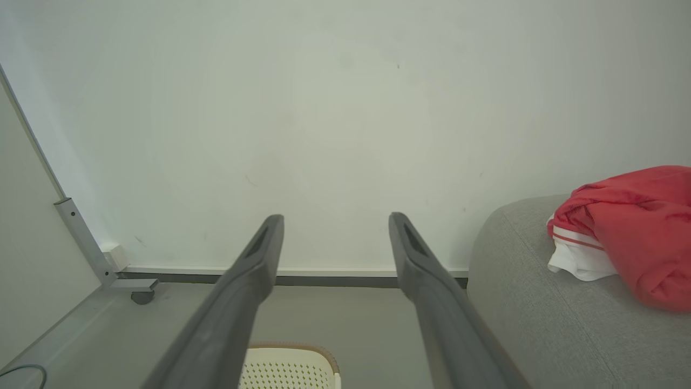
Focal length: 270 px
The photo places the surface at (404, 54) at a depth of 52.3 centimeters.
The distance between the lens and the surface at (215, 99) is 61.1 centimeters.
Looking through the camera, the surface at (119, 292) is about 77.9 centimeters away.
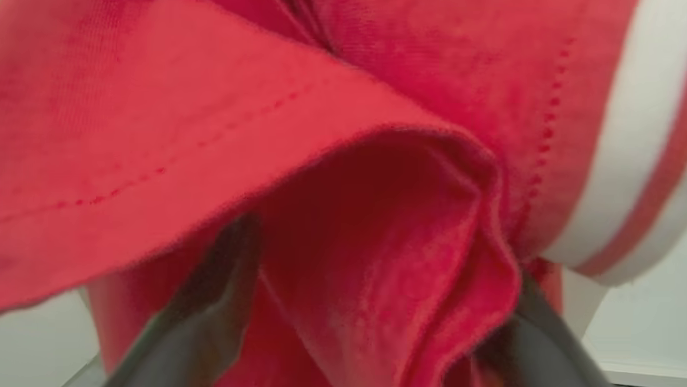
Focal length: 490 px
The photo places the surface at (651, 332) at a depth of 61.0 centimeters.
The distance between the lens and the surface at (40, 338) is 84.0 centimeters.
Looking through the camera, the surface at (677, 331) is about 59.3 centimeters away.
